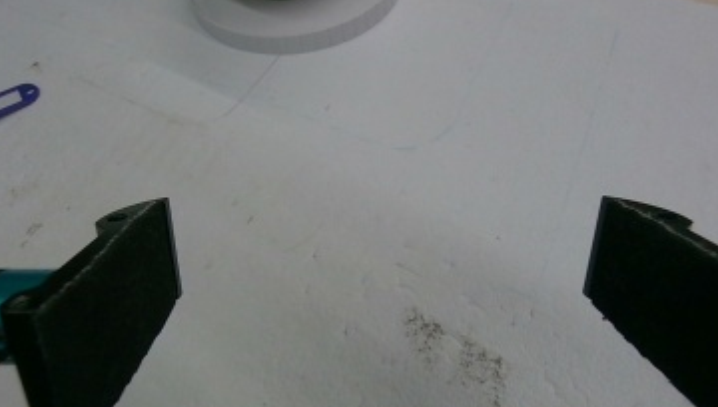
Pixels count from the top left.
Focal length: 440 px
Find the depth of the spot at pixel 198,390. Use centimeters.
~19.4 centimeters
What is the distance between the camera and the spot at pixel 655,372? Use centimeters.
~19.3 centimeters
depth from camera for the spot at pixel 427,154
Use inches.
~9.9 inches
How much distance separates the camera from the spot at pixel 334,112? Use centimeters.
~26.9 centimeters
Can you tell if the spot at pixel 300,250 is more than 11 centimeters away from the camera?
yes
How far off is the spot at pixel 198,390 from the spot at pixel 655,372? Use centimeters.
~20.0 centimeters
